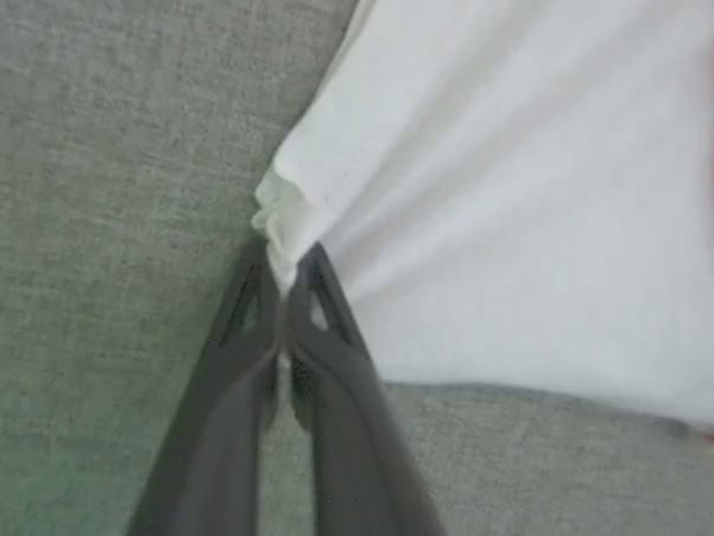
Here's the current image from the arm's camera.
- distance from the spot at 124,165 to the spot at 418,289 (inches): 2
- distance from the spot at 128,470 to the spot at 321,185 (inches): 2
- distance from the spot at 437,162 to the spot at 159,60 (inches): 2
- the spot at 437,162 observed depth (inches): 4
- depth at the spot at 418,289 (inches): 4
- the spot at 257,147 depth (from camera) (inches): 4
- the spot at 128,470 distance to camera (inches): 4
